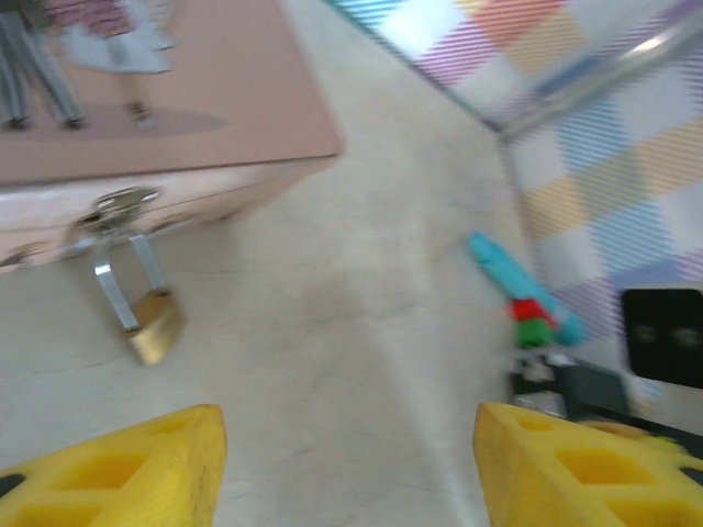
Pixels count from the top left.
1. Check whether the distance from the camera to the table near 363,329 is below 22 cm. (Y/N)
N
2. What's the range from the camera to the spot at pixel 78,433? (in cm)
17.8 cm
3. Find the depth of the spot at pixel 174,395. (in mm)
210 mm
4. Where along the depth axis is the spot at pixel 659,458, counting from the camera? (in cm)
6.7 cm
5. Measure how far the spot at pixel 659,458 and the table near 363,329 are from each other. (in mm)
261 mm
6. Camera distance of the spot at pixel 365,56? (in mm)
476 mm
